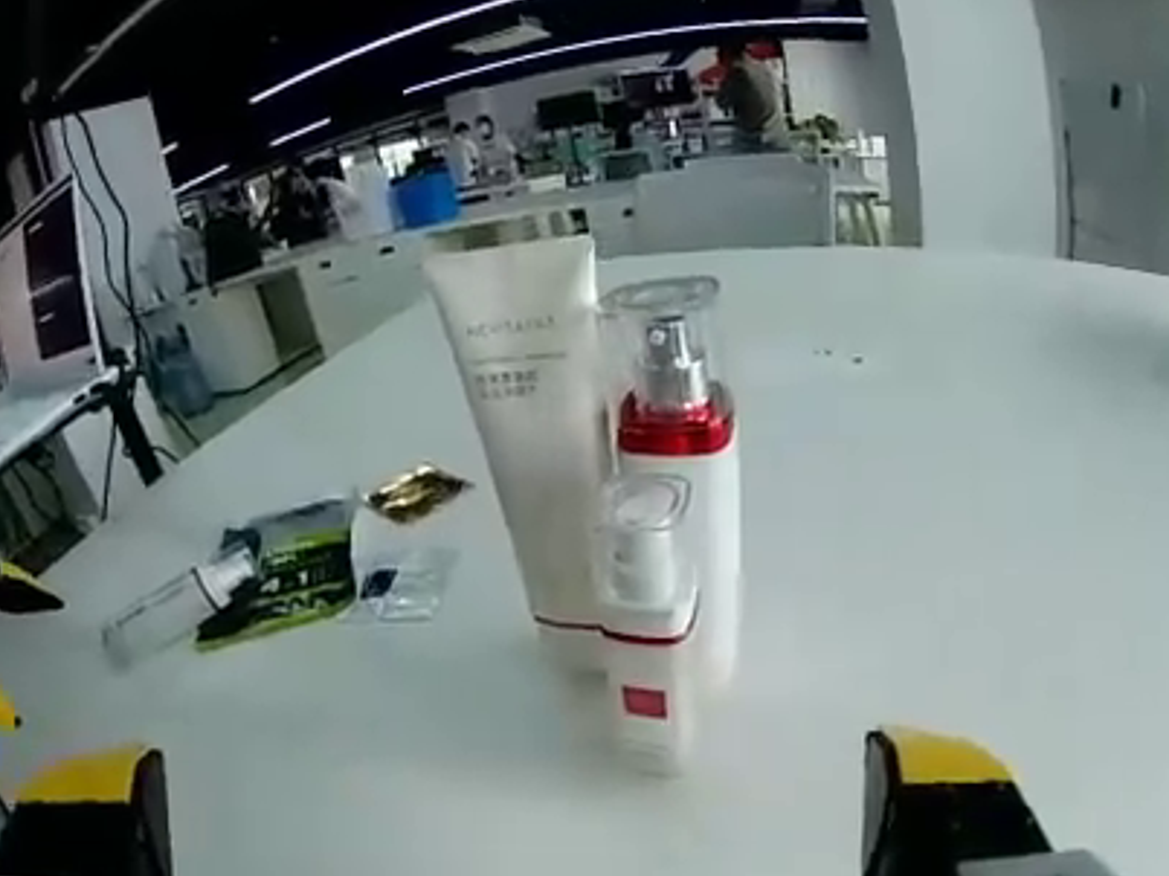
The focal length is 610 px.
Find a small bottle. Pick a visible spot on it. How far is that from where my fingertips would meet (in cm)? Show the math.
Where the fingertips would meet: pixel (565, 727), depth ≈ 12.8 cm
Small bottle: pixel (645, 569), depth ≈ 16.4 cm
Ahead = object depth − fingertip depth = 16.4 − 12.8 = 3.6 cm
Right of the fingertips ≈ 2.5 cm
Down from the fingertips ≈ -3.0 cm
Total distance = √(ahead² + right² + down²) = √(3.6² + 2.5² + (-3.0)²) = 5.3 cm
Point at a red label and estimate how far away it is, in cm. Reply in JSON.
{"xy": [639, 700], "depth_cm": 18.7}
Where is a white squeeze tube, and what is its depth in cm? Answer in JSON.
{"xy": [514, 306], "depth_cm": 19.6}
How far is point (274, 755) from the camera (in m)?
0.26
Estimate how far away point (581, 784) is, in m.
0.22
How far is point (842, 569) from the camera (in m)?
0.28
